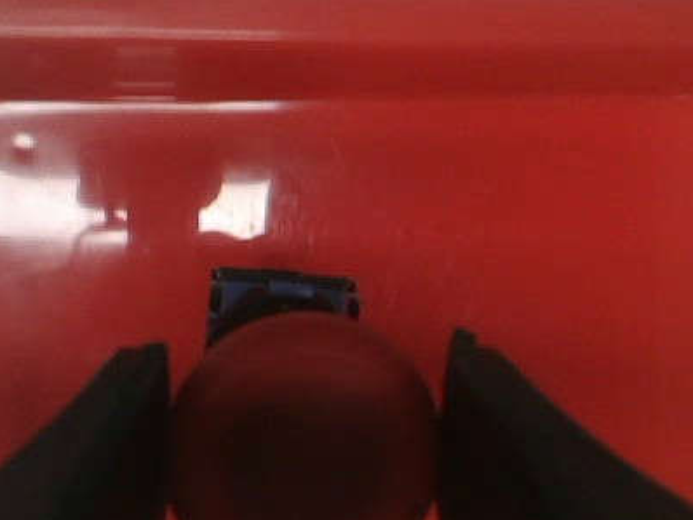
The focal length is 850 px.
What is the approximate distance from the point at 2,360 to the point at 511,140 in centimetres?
14.9

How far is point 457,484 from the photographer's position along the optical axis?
115 mm

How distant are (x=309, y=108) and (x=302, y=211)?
2.8 centimetres

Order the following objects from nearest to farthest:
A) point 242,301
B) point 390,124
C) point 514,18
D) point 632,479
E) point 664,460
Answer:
1. point 632,479
2. point 242,301
3. point 514,18
4. point 390,124
5. point 664,460

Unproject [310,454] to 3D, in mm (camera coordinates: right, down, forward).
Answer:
(-5, 25, 113)

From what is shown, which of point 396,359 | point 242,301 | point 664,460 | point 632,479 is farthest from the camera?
point 664,460

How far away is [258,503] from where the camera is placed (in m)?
0.11

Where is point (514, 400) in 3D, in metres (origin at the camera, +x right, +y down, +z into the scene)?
(0.020, 0.017, 0.104)

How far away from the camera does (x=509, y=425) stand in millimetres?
97

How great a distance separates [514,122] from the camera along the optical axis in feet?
0.80

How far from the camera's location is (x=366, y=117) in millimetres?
233

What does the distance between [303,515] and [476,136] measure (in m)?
0.15

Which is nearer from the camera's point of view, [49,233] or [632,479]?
[632,479]

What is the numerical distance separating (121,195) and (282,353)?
12.3 cm

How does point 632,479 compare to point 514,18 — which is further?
point 514,18

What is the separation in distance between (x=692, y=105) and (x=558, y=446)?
18.8cm

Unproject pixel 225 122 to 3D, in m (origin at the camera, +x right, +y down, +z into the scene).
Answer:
(-0.032, -0.037, 0.225)

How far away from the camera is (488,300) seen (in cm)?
24.7

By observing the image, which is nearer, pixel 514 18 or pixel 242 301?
pixel 242 301

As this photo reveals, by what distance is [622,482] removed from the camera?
3.35 inches

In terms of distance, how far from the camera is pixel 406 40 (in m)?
0.20

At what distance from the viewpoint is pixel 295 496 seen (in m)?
0.11
